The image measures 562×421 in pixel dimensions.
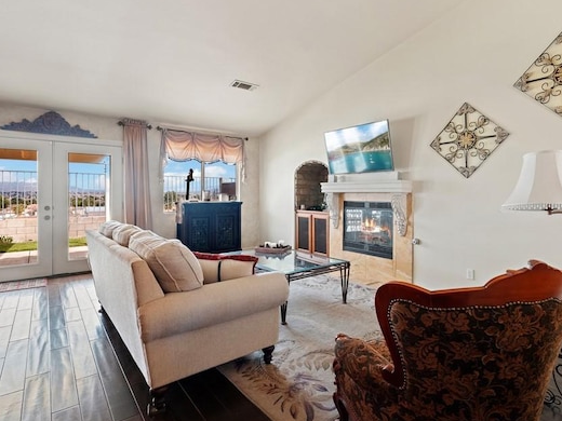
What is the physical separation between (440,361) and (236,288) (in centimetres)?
137

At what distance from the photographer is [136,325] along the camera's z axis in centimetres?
196

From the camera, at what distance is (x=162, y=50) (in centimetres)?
379

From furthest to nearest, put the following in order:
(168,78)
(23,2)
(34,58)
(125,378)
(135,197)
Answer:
(135,197), (168,78), (34,58), (23,2), (125,378)

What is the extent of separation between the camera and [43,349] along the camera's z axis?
9.10 feet

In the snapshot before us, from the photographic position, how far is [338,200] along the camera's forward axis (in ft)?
16.9

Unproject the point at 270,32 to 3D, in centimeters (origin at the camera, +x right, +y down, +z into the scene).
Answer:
(-11, -210, 365)

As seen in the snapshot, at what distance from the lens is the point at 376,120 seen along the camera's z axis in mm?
4451

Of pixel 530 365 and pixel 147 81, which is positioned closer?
pixel 530 365

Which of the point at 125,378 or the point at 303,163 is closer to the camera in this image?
the point at 125,378

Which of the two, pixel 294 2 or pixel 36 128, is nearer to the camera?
pixel 294 2

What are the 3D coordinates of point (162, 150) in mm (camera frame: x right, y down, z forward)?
(-2112, -1100, 5855)

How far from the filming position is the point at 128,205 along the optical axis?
5433mm

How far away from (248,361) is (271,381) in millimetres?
342

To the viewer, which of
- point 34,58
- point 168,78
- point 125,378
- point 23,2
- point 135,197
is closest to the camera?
point 125,378

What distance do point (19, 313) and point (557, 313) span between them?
452 cm

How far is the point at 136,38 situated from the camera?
3538mm

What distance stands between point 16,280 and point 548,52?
7.16 m

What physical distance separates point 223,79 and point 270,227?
10.5ft

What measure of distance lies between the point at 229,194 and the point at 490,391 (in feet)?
19.8

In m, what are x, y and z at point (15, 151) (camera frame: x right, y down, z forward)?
(-3.81, -0.87, 4.84)

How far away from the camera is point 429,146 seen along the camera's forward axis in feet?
12.6

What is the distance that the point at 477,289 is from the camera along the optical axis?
951 mm
